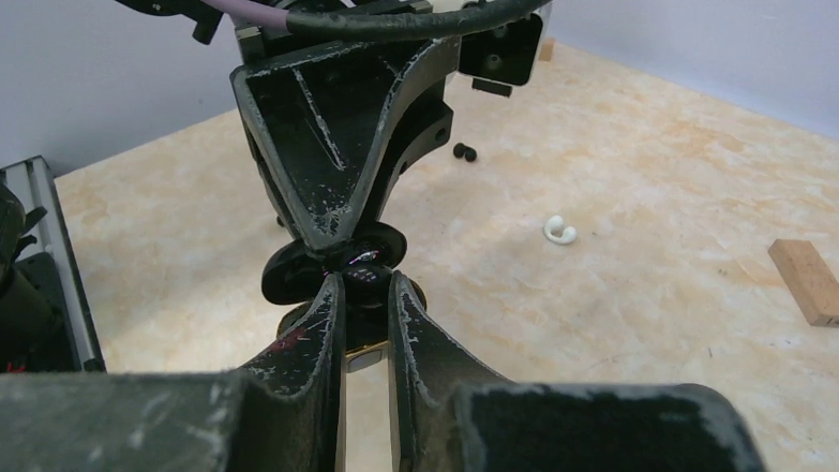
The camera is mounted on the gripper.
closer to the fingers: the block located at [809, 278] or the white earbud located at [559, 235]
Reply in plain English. It's the white earbud.
